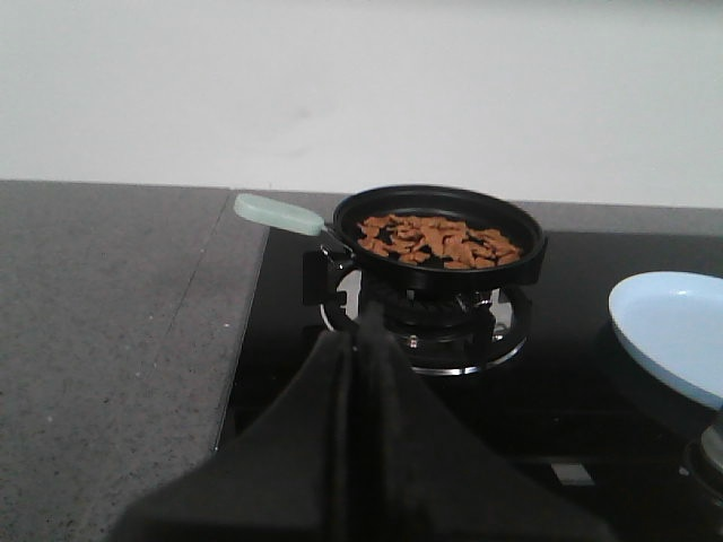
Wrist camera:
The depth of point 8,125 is 66 centimetres.
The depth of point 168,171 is 69 centimetres.
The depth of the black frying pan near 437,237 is 44 centimetres.
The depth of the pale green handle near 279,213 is 38 centimetres.
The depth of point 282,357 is 41 centimetres.
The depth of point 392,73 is 65 centimetres.
